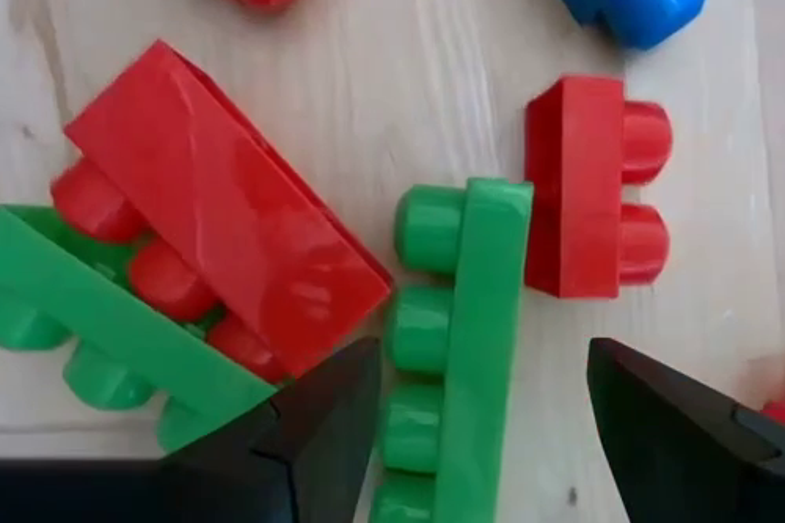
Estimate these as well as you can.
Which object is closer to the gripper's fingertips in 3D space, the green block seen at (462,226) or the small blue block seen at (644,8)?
green block
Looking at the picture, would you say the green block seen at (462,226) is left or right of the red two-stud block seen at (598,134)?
left
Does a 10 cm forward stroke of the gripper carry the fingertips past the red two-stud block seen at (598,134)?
Yes
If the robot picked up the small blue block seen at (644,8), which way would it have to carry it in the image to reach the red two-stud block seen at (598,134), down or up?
down
